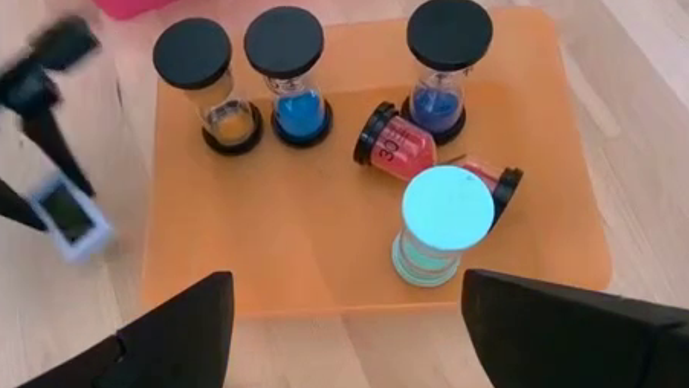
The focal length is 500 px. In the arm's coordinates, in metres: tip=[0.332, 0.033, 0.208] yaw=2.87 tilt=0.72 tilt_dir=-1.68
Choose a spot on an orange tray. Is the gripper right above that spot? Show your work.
Orange tray: pixel (326, 266)
Going straight down, the gripper lands at: (371, 355)
Offset right in the picture ≈ -0.028 m
Offset up in the picture ≈ 0.059 m
Picture right, in the arm's axes = (cos(yaw), sin(yaw)) = (cos(2.87), sin(2.87)) = (-0.963, 0.268)
Picture up, in the arm's axes = (-sin(yaw), cos(yaw)) = (-0.268, -0.963)
Move = offset right × picture right + offset up × picture up = -0.028 × (-0.963, 0.268) + 0.059 × (-0.268, -0.963) = (0.011, -0.064) m
New position = tip + move = (0.332, 0.033) + (0.011, -0.064) = (0.343, -0.031) m
Length of the move = √(0.011² + (-0.064)²) = 0.065 m
Lined up (within 0.02 m)? 0.065 ≥ 0.02, so no
